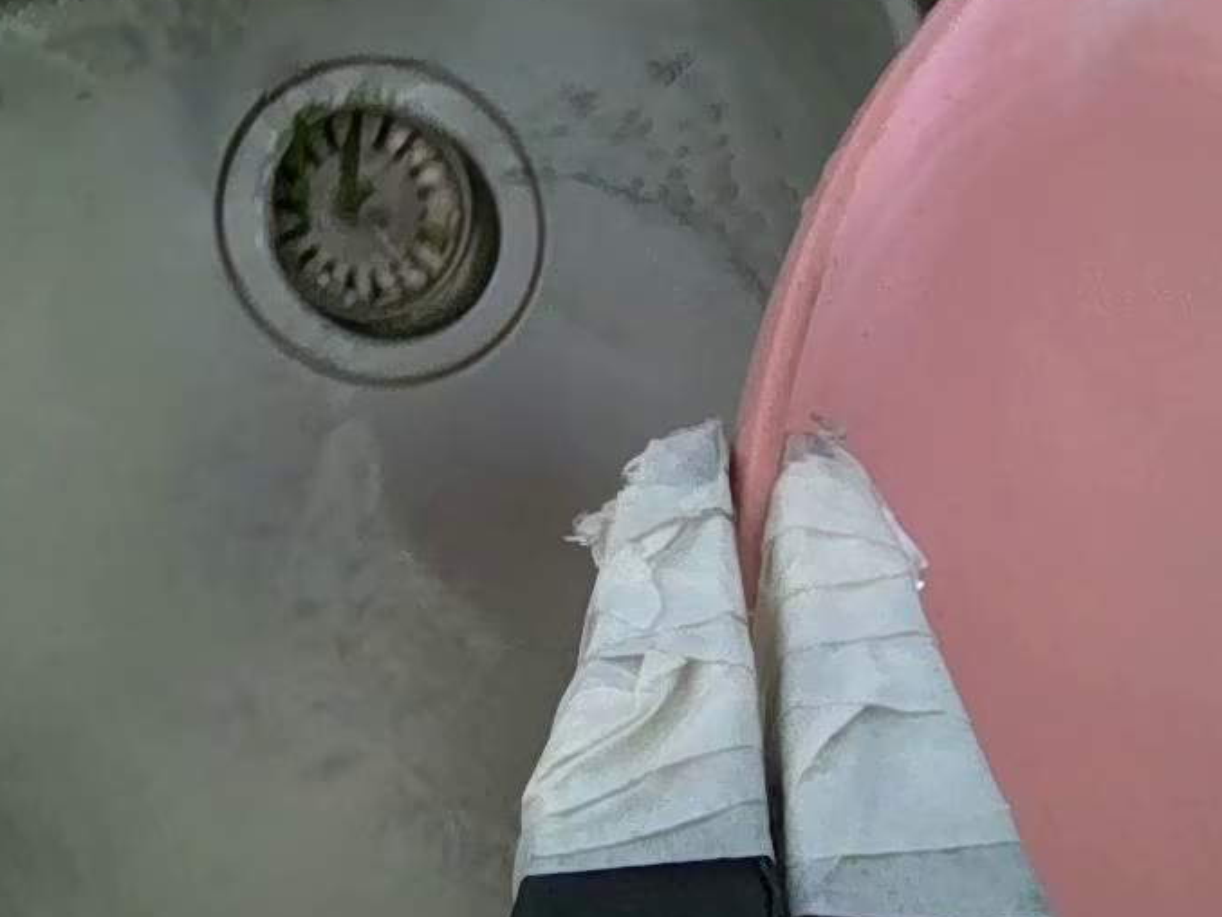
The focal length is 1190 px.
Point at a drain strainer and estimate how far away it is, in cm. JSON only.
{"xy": [378, 215], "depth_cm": 43.7}
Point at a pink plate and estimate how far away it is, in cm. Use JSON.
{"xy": [1204, 314], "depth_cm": 17.4}
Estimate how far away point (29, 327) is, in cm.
39.9
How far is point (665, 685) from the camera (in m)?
0.09
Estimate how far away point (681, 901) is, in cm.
7.8
